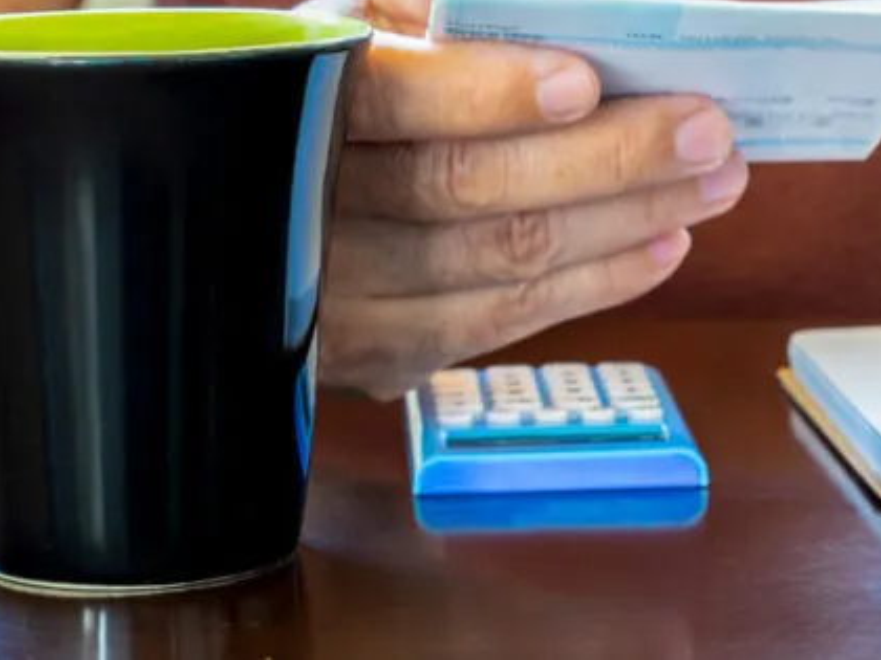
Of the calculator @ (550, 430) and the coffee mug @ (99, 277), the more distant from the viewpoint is the calculator.
